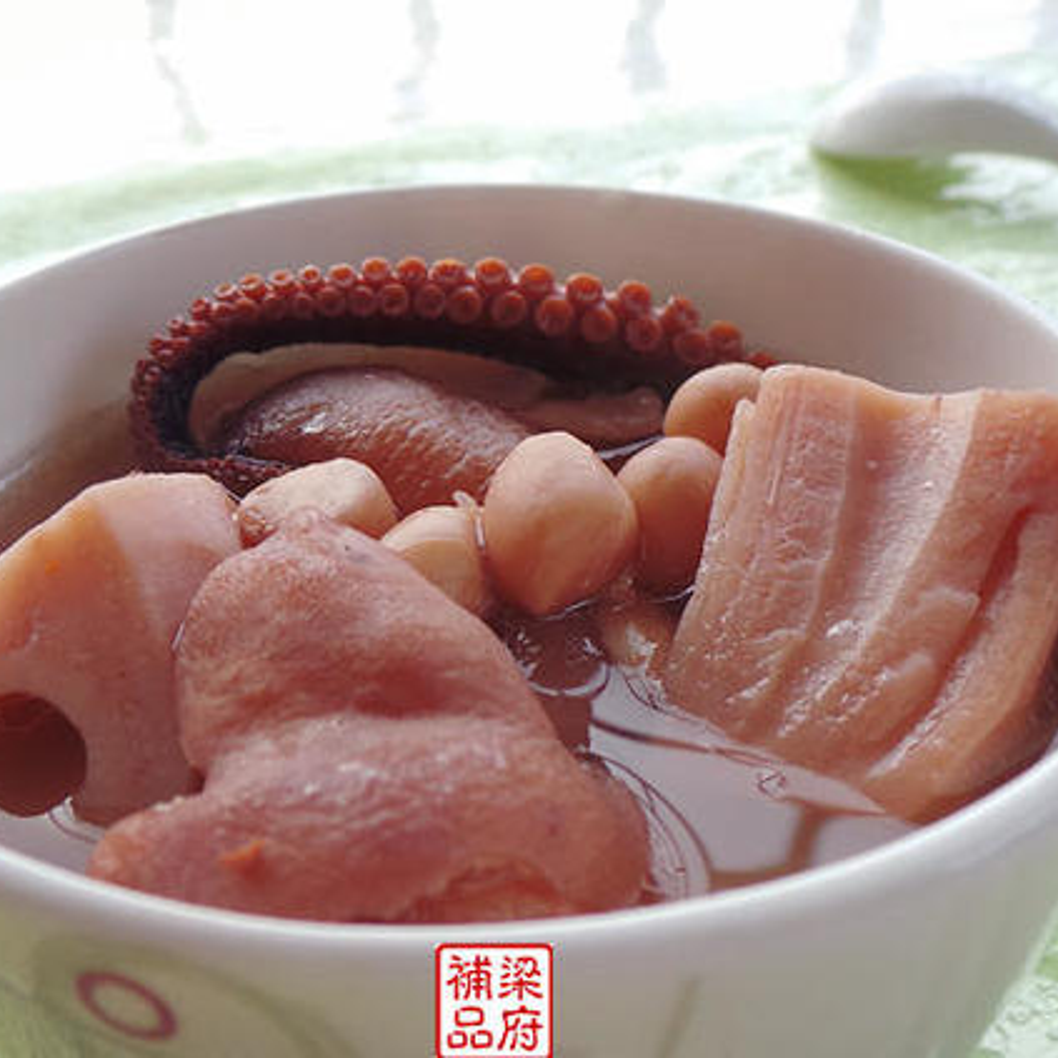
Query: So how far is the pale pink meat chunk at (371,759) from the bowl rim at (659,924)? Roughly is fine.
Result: 3 cm.
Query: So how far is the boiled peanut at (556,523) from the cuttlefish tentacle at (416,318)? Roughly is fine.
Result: 5 cm.
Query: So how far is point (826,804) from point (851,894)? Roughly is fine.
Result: 4 cm.
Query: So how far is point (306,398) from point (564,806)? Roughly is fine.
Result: 8 cm.
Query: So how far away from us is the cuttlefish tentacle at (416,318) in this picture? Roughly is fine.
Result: 27 cm.
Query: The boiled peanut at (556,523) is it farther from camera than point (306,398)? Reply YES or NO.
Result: NO.
